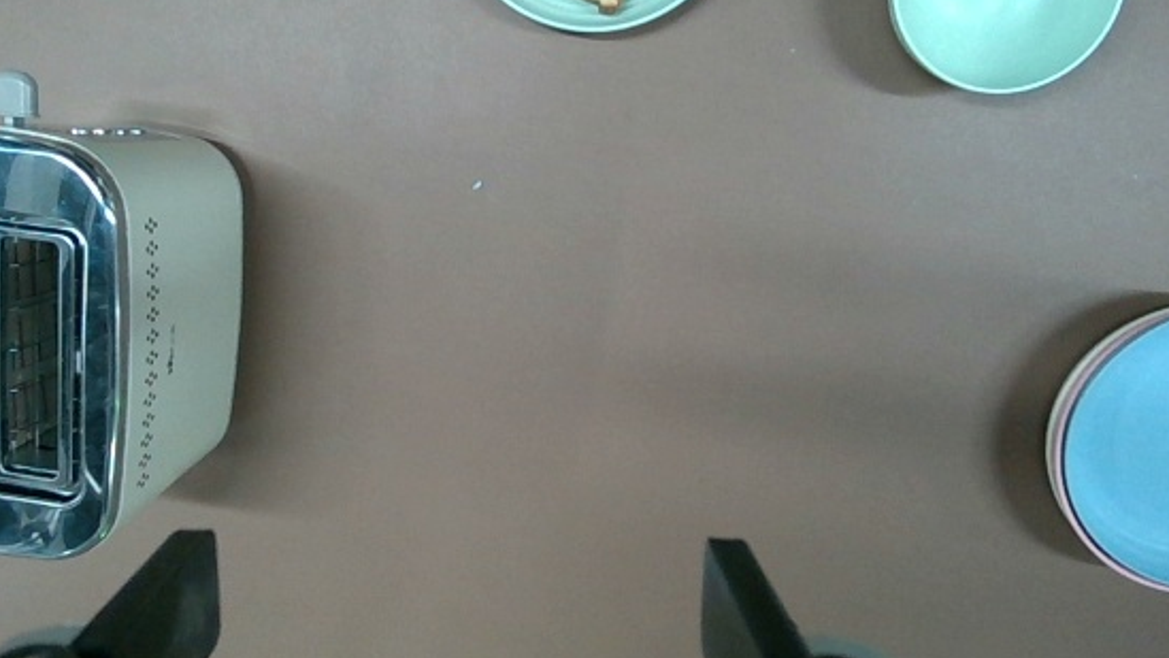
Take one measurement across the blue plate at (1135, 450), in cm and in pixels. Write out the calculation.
Real size ≈ 16.4 cm
Edges: (1116, 331), (1116, 571)
Apparent size = 571 - 331 = 240 px
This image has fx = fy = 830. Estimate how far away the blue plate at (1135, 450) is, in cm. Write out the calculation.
Depth = focal length · real size / apparent size = 830 · 16.4 / 240 = 56.7 cm
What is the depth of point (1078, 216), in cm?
55.9
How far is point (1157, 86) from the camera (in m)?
0.541
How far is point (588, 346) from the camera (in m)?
0.606
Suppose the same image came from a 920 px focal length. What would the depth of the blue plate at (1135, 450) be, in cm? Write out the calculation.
Depth = focal length · real size / apparent size = 920 · 16.4 / 240 = 62.9 cm
